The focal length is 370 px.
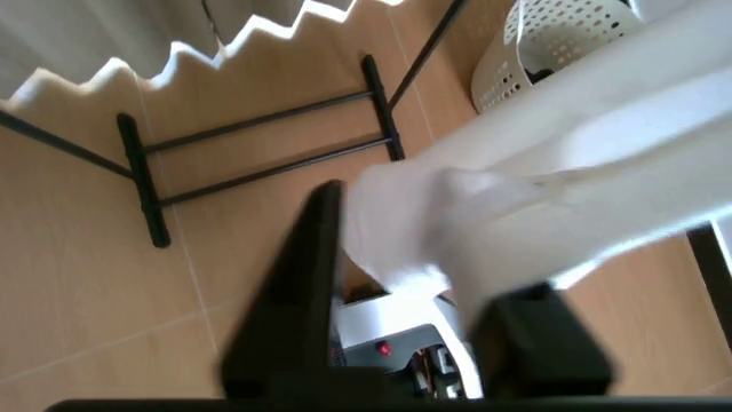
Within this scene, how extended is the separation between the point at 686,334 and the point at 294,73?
1625 mm

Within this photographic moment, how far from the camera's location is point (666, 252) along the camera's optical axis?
4.382 feet

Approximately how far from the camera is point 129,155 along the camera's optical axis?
1060mm

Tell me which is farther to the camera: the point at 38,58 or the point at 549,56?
the point at 549,56

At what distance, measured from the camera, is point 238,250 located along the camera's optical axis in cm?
111.7

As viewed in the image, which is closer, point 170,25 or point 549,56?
point 170,25

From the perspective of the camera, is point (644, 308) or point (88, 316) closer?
point (88, 316)

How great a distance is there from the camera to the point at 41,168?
105.6 centimetres

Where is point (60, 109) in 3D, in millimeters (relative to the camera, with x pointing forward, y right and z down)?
(1076, -877, -280)

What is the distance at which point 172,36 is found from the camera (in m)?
1.111

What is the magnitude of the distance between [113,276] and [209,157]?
0.432 m

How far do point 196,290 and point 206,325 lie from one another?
0.107 meters

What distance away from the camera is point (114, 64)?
1.107 meters

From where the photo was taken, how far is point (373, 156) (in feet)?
3.962

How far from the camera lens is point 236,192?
113.2 cm

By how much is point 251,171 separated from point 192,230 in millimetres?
245

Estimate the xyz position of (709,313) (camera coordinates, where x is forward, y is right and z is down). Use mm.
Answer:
(1325, 1250, 386)

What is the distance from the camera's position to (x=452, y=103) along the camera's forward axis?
127.2 cm

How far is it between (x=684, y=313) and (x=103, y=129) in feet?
6.606

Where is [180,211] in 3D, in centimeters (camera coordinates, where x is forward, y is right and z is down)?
(110.1, -53.7, 1.6)

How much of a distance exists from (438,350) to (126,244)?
36.53 inches
